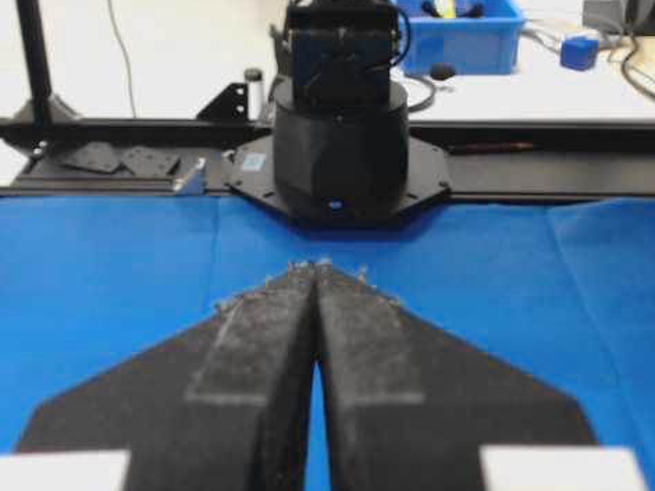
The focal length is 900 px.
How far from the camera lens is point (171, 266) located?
2.327 ft

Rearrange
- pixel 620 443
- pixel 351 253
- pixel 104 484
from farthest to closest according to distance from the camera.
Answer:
pixel 351 253
pixel 620 443
pixel 104 484

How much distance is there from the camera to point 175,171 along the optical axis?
86.6 cm

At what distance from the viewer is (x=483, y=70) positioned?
1.56 m

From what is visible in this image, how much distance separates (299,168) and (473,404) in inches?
26.92

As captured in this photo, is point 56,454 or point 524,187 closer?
point 56,454

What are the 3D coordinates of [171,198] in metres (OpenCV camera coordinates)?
(-0.138, -0.042, 0.803)

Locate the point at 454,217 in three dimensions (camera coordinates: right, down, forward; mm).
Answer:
(110, -24, 785)

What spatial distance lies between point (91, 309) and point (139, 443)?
1.961 ft

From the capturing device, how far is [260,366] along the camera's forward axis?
0.334ft

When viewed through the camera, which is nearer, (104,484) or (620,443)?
(104,484)

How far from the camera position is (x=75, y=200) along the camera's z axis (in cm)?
79.7

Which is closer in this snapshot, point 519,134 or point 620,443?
point 620,443

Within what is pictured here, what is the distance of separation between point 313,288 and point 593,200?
721 millimetres

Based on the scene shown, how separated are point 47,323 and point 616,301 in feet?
1.37

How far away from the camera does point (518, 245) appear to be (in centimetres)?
74.6

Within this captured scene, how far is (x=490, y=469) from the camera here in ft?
0.25

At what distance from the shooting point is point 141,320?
64.6cm

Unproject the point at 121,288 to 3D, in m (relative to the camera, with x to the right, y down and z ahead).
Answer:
(-0.155, 0.033, 0.681)

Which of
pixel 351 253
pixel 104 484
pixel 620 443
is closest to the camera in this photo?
pixel 104 484

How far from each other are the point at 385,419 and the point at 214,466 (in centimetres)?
1.7

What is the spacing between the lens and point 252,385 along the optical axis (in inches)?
3.76

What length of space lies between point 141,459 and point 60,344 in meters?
0.57
